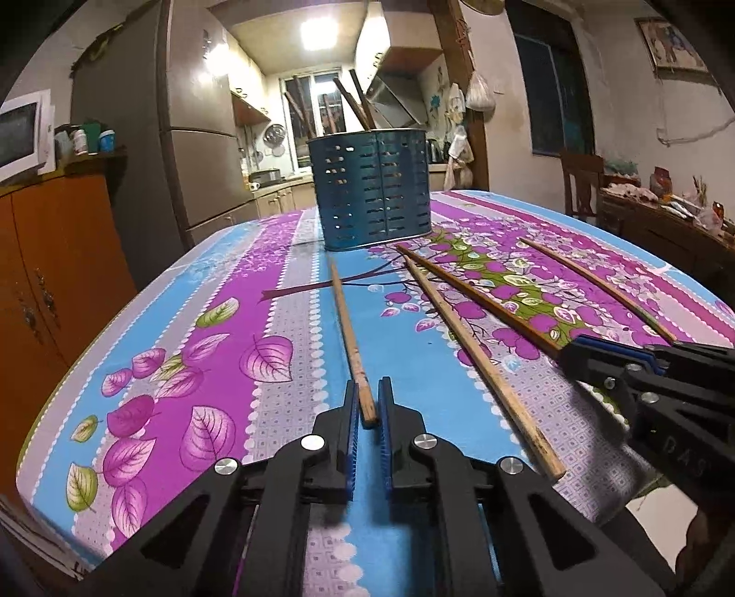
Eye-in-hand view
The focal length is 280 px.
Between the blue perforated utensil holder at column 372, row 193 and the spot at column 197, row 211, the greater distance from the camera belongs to the spot at column 197, row 211.
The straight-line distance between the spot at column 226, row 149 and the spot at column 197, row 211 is 42cm.
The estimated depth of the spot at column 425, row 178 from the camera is 32cm.
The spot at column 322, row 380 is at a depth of 15cm.
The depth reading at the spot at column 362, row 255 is 32cm.
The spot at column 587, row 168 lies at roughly 133cm from the camera.
